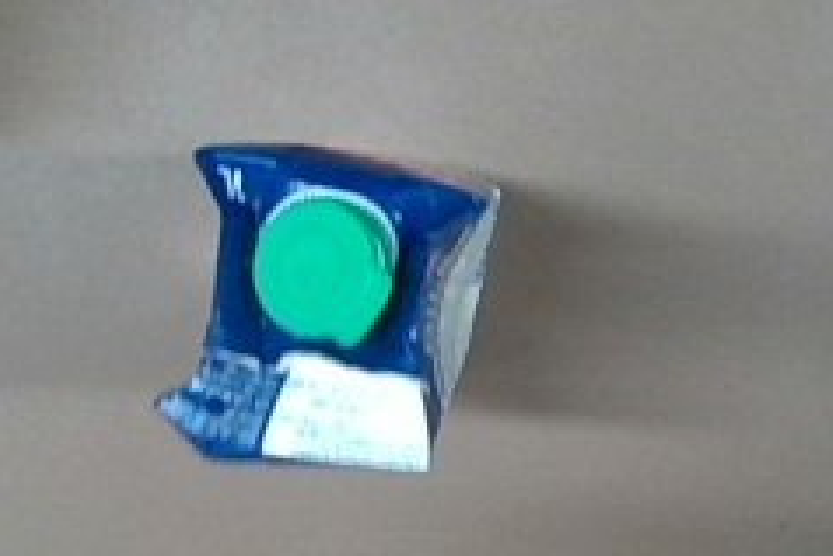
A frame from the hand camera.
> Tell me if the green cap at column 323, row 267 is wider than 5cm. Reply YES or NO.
NO
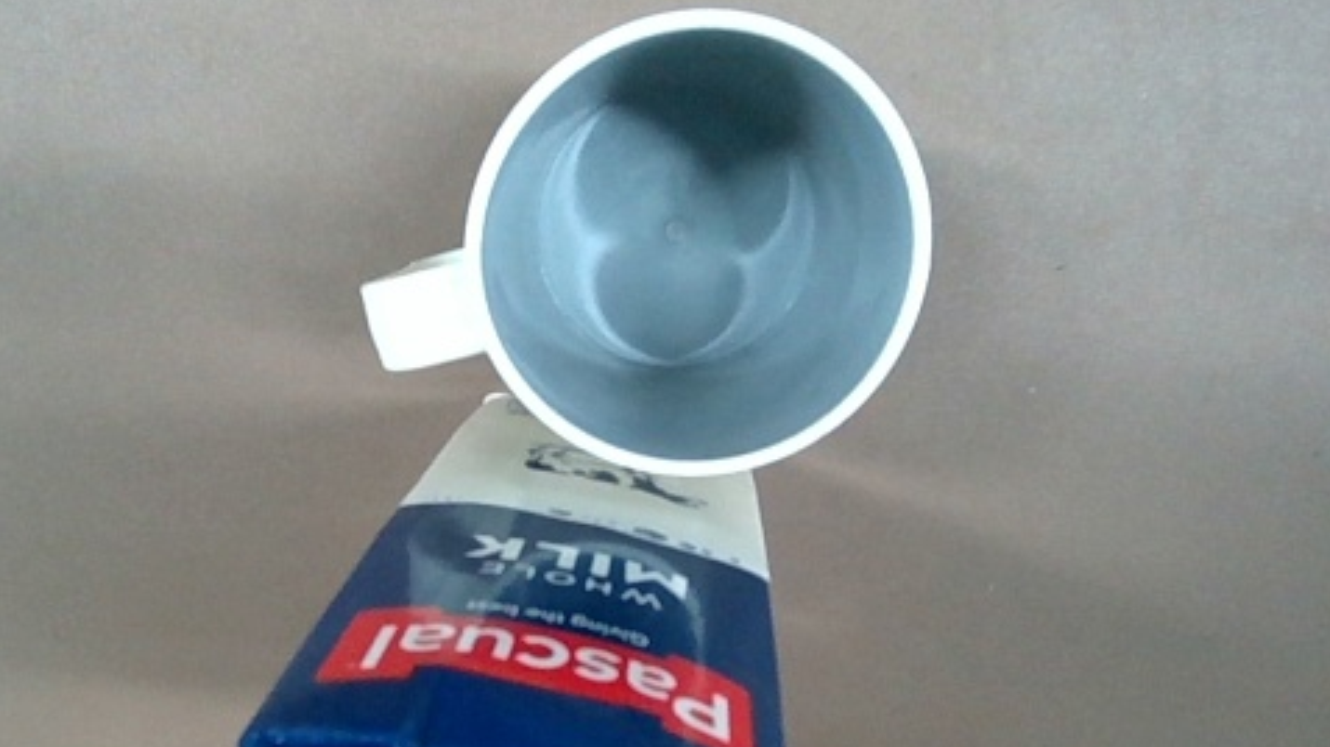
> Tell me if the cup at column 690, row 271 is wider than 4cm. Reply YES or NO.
YES
